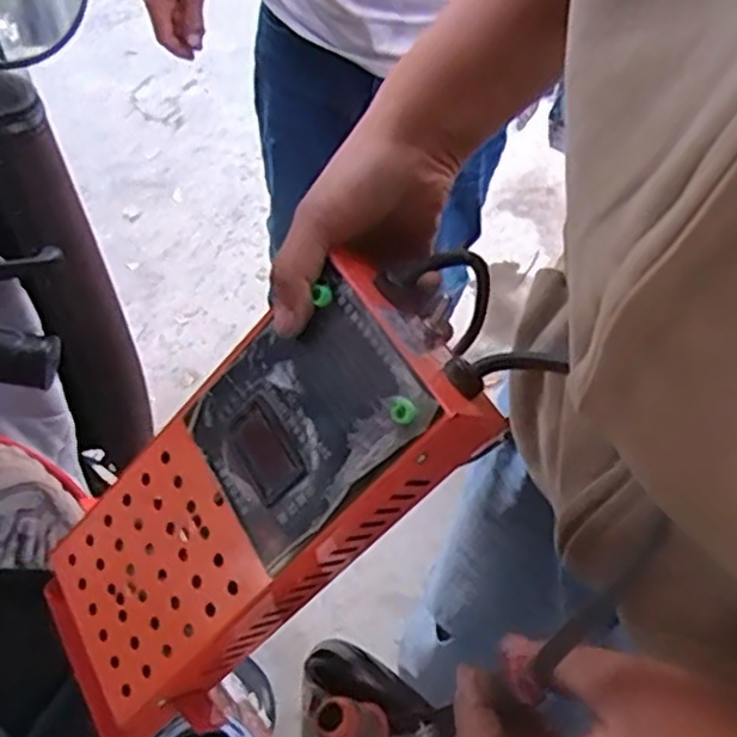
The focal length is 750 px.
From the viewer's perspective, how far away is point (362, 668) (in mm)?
483

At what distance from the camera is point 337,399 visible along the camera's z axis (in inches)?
13.35

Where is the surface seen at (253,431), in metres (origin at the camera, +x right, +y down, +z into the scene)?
(-0.056, 0.031, 0.364)

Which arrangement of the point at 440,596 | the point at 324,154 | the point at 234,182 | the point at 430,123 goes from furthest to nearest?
1. the point at 234,182
2. the point at 324,154
3. the point at 440,596
4. the point at 430,123

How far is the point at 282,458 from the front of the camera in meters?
0.353

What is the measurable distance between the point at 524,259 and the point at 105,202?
1.119 metres

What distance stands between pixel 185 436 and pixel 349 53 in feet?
2.126

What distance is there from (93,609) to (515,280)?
5.198 ft

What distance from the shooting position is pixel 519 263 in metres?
1.869

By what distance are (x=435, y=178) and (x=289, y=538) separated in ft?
0.626

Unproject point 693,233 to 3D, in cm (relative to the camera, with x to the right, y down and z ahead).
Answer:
(7.5, -3.1, 17.0)

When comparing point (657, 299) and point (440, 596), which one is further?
point (440, 596)

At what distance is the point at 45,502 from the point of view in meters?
0.521

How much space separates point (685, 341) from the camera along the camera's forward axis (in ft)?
0.602

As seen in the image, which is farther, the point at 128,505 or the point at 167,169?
the point at 167,169

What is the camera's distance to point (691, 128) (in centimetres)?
18.0

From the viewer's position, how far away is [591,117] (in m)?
0.221

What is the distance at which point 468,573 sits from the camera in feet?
2.087

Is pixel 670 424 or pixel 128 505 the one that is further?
pixel 128 505

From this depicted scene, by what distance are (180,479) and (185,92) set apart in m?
2.168

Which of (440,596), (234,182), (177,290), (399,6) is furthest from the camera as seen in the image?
(234,182)

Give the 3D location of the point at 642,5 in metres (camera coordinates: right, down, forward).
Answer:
(0.076, -0.100, 0.204)

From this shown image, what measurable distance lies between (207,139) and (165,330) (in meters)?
0.699
